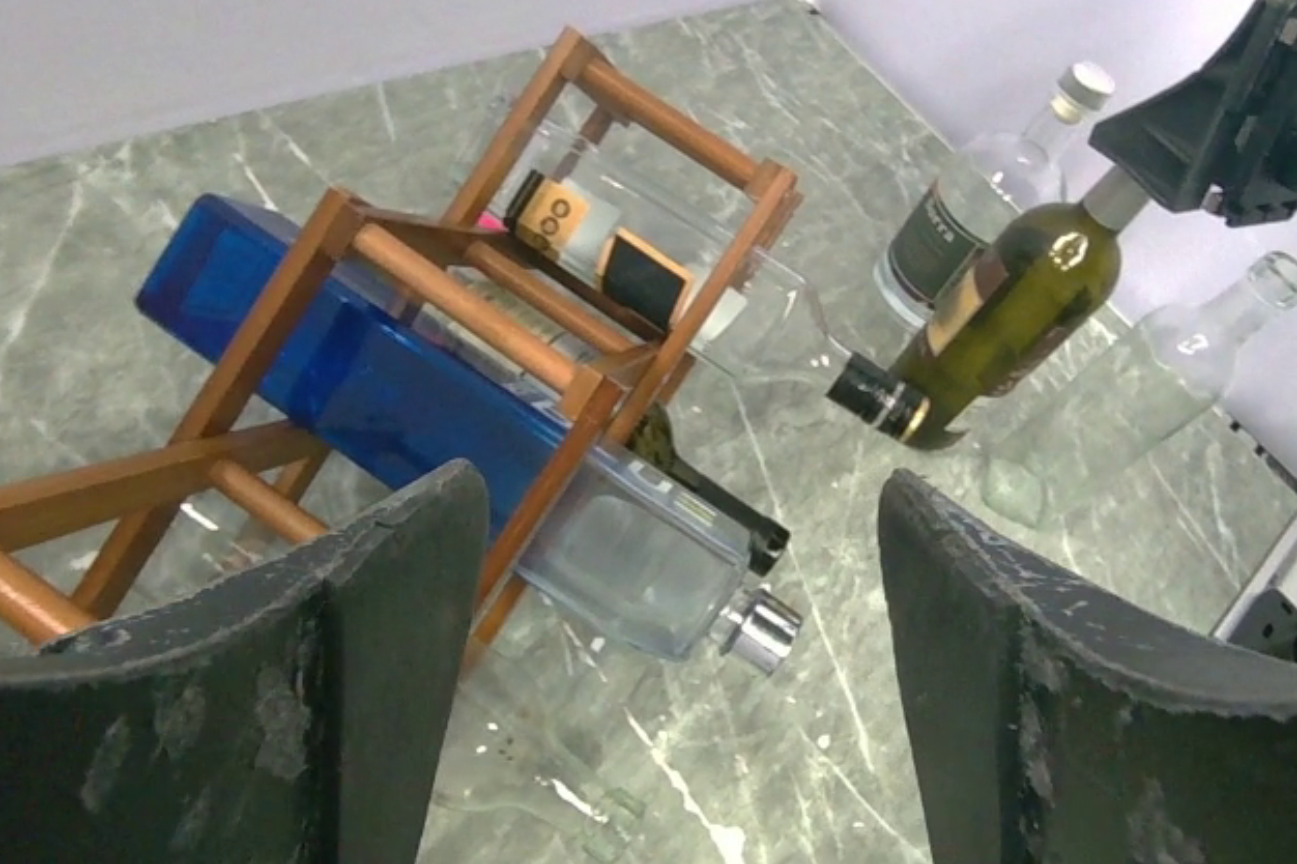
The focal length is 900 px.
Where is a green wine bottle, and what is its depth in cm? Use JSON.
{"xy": [1039, 280], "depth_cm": 52.5}
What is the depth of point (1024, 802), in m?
0.083
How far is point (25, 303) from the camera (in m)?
0.502
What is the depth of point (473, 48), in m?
0.733
